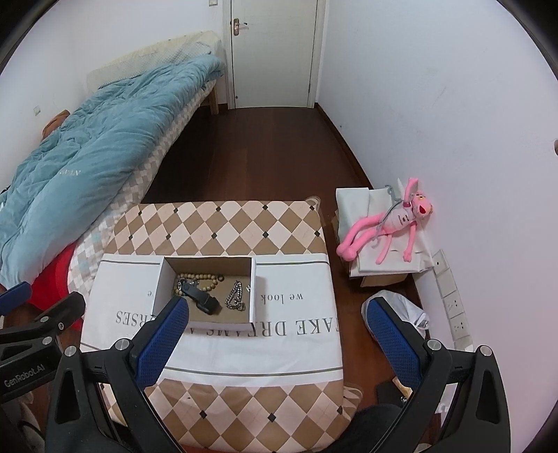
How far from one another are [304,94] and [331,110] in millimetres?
508

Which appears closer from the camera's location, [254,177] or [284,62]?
[254,177]

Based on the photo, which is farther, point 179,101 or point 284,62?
point 284,62

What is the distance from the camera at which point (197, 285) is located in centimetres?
41.3

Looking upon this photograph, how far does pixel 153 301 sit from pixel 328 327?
0.32 meters

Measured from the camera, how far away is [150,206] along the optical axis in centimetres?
53.8

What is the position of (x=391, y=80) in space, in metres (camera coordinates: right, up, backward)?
(0.562, 0.773, -0.737)

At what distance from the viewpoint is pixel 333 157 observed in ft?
4.89

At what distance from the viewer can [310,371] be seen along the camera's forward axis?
0.33 meters

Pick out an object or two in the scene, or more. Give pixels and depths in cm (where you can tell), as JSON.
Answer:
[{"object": "blue quilt", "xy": [87, 150]}, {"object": "open cardboard box", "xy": [160, 286], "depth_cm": 34.9}, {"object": "pink plush toy", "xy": [391, 223], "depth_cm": 78.1}, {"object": "white printed cloth", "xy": [296, 314], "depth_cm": 39.1}, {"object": "silver chain", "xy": [235, 296]}, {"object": "black watch", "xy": [202, 300], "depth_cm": 35.1}]

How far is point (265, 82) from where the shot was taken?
1.79 metres

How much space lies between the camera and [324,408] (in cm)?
28.2

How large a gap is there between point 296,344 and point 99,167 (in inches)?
27.04

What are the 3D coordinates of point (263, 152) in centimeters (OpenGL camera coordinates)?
(-10.2, 61.6, -148.4)

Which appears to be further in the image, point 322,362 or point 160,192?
point 160,192

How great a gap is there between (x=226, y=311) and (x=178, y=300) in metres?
0.31

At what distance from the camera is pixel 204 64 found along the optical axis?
114.4cm

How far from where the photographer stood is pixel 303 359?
1.111ft
